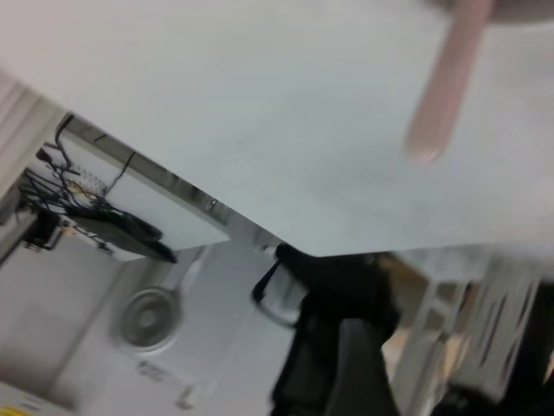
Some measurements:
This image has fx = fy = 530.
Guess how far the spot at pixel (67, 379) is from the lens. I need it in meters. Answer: 2.21
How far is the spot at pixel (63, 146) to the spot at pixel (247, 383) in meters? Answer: 1.77
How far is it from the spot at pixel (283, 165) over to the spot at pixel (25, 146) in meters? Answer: 0.36
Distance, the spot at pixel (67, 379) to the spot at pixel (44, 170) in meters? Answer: 1.26
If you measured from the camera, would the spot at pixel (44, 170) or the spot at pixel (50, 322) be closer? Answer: spot at pixel (44, 170)
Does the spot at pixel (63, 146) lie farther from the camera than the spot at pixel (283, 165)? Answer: Yes.
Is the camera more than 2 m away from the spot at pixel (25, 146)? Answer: No.
